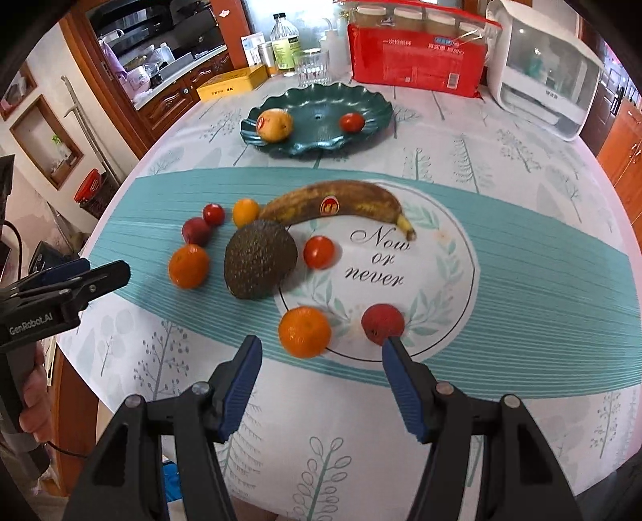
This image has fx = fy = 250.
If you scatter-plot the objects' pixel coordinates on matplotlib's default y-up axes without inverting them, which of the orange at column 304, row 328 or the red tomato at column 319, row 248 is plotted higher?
the orange

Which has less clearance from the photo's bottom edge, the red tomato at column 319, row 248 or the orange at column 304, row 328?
the orange

